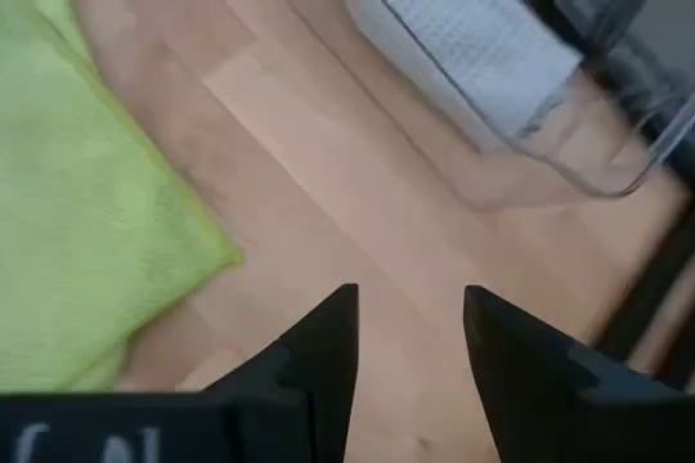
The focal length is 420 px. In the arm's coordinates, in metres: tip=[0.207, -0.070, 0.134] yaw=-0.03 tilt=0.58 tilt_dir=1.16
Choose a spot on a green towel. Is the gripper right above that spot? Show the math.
Green towel: pixel (95, 238)
Going straight down, the gripper lands at: (338, 302)
Offset right in the picture ≈ -0.133 m
Offset up in the picture ≈ 0.033 m
Picture right, in the arm's axes = (cos(yaw), sin(yaw)) = (cos(-0.03), sin(-0.03)) = (1.000, -0.030)
Picture up, in the arm's axes = (-sin(yaw), cos(yaw)) = (0.030, 1.000)
Move = offset right · picture right + offset up · picture up = -0.133 · (1.000, -0.030) + 0.033 · (0.030, 1.000) = (-0.132, 0.037) m
Goal = tip + move = (0.207, -0.070) + (-0.132, 0.037) = (0.075, -0.033) m
Length of the move = √((-0.132)² + 0.037²) = 0.137 m
Lined up (within 0.02 m)? 0.137 ≥ 0.02, so no
